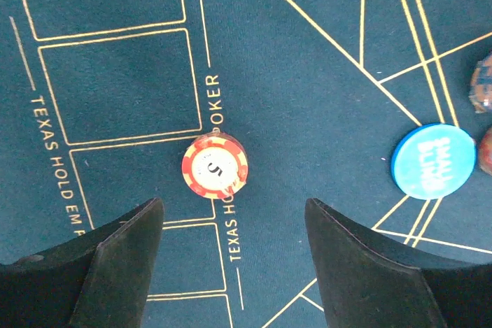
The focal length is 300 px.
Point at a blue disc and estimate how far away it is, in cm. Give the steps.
Pixel: (433, 159)
Endpoints: (391, 161), (475, 161)
Span in pixels = 475 - 391 = 84 px
Real span ~ 5.2 cm
Distance = focal length * real span / span in pixels = 300 * 5.2 / 84 = 18.6 cm
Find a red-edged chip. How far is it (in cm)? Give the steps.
Pixel: (215, 167)
Endpoints: (215, 132), (215, 198)
Span in pixels = 198 - 132 = 66 px
Real span ~ 4.2 cm
Distance = focal length * real span / span in pixels = 300 * 4.2 / 66 = 19.1 cm
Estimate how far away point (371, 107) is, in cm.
18.3
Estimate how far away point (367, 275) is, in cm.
7.9
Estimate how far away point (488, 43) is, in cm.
17.0
